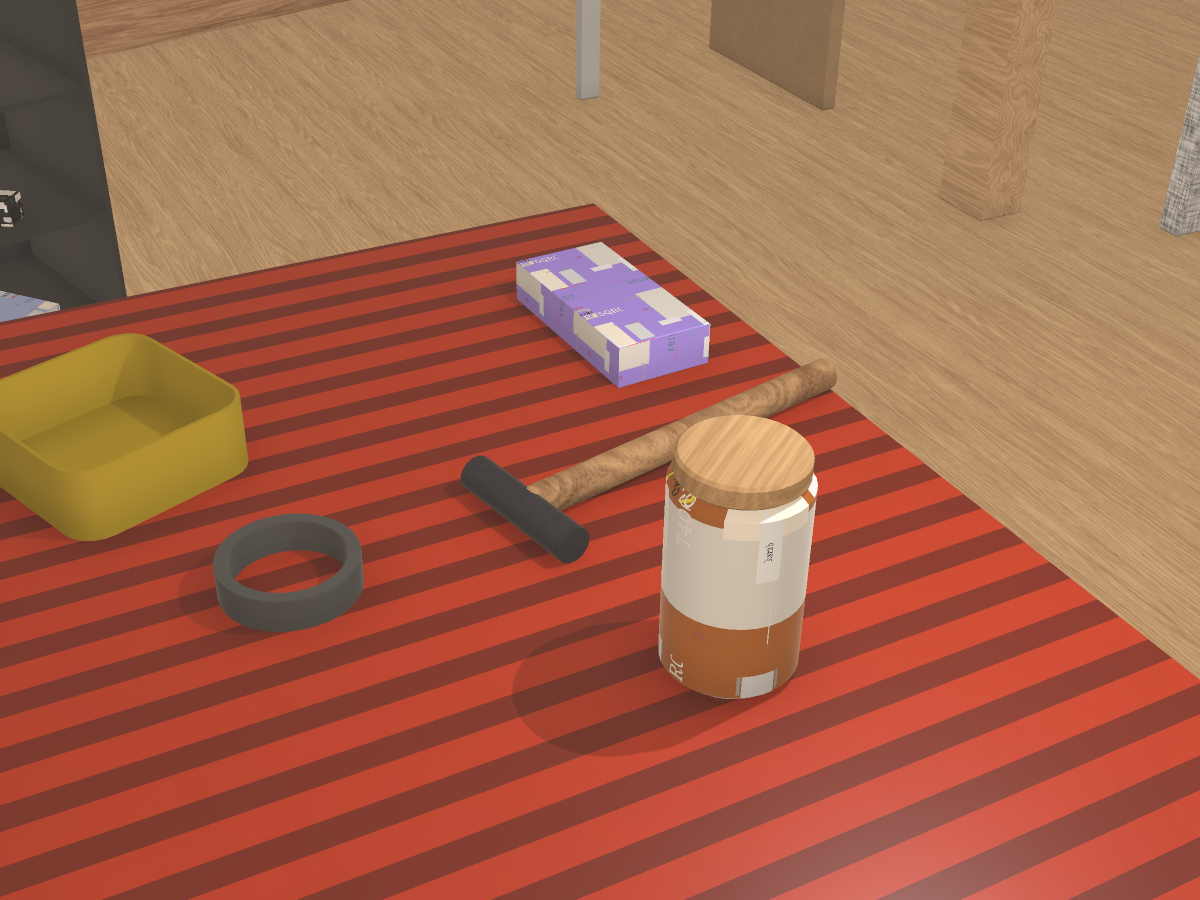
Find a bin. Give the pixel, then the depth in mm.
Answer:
(112, 420), 1133 mm

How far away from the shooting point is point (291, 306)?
4.256 ft

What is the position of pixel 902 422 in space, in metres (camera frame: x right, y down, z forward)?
(0.559, -0.051, 2.793)

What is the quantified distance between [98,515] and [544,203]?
2.69 m

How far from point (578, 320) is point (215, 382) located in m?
0.30

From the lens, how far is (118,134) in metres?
3.93

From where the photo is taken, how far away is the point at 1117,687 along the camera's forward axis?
2.963ft

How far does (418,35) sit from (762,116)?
119.8cm

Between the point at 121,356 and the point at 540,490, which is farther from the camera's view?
the point at 121,356

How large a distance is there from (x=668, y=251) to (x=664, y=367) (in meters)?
2.22

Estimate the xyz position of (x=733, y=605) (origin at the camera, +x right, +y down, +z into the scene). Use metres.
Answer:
(0.075, 0.087, 0.844)

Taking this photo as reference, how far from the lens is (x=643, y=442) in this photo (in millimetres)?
1076

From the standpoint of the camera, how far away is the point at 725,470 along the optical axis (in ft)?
2.69

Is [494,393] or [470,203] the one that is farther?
[470,203]

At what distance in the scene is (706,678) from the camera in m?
0.88

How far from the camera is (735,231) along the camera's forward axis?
3487 mm

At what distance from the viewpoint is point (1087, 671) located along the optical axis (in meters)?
0.92

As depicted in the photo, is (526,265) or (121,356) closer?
(121,356)
